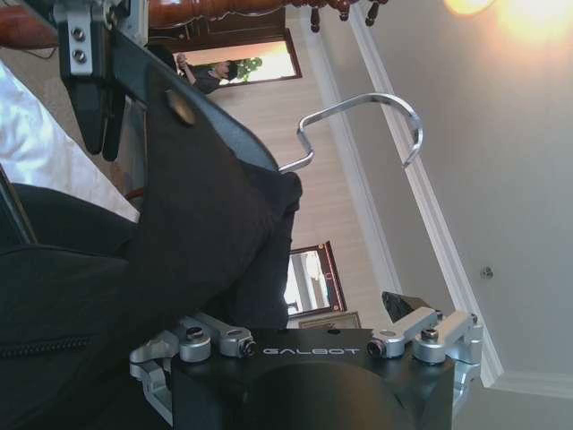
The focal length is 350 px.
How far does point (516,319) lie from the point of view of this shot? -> It's roughly 223.7 centimetres from the lens.
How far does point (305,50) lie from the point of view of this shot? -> It's roughly 501.5 centimetres from the lens.
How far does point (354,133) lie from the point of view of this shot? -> It's roughly 429.6 centimetres from the lens.
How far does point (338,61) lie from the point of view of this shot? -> It's roughly 437.2 centimetres from the lens.
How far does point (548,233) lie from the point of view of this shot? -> It's roughly 189.5 centimetres from the lens.
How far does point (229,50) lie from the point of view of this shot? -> It's roughly 516.5 centimetres from the lens.
